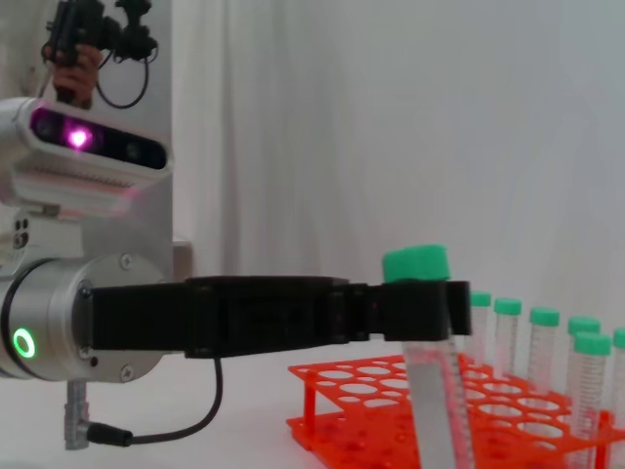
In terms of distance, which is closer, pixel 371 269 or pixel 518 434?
pixel 518 434

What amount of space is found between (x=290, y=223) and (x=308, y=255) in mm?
96

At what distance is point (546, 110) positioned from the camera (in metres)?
0.657

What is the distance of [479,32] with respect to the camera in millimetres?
751

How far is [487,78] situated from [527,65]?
64mm

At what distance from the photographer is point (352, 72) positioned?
1010 millimetres

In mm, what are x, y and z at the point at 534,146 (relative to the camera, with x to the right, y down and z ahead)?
(243, -101, 672)

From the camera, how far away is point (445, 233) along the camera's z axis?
805mm

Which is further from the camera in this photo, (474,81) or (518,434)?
(474,81)

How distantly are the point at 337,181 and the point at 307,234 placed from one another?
14.6 cm

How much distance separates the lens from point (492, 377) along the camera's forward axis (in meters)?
0.521

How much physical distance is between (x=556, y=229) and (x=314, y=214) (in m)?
0.543

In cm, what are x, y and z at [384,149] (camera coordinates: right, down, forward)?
(10.3, -13.7, 93.3)

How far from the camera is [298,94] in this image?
1172 millimetres

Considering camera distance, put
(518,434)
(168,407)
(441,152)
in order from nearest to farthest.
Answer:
(518,434)
(168,407)
(441,152)

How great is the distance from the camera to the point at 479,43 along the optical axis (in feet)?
2.464

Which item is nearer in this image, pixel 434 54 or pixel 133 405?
pixel 133 405

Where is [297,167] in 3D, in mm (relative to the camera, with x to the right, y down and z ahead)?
(-44, -137, 1179)

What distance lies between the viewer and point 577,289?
620 mm

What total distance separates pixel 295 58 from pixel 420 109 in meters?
0.418

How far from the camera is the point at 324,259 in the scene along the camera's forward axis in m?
1.093

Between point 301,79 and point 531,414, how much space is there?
85.5 centimetres

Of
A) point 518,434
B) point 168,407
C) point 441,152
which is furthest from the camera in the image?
point 441,152
